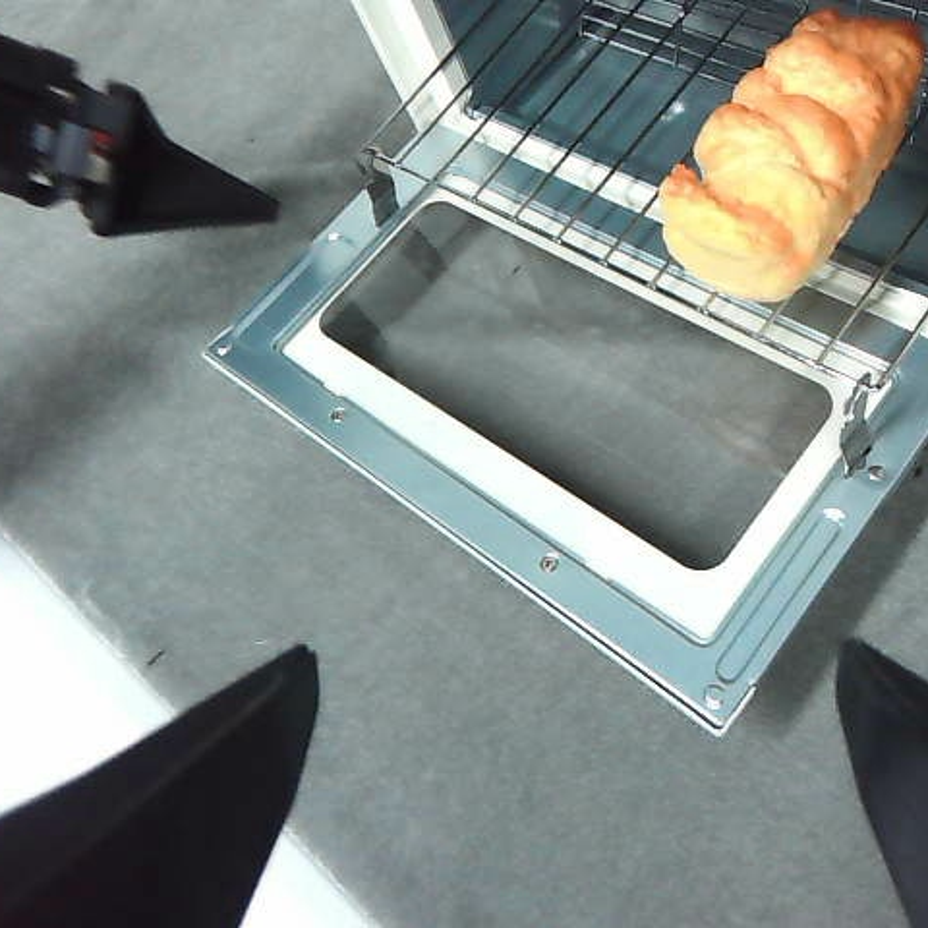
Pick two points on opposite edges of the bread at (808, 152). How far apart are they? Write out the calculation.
Physical size: about 5.6 cm
Edge pixels: (733, 99), (869, 195)
Apparent size = sqrt((869 - 733)^2 + (195 - 99)^2) = 166 px
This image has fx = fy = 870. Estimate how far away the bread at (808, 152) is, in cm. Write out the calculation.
Depth = focal length * physical size / apparent size = 870 * 5.6 / 166 = 29.3 cm
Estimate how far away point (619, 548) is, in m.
0.339
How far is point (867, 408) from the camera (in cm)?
34.1
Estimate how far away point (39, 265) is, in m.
0.545
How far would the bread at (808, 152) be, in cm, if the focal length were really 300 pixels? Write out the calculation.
Depth = focal length * physical size / apparent size = 300 * 5.6 / 166 = 10.1 cm
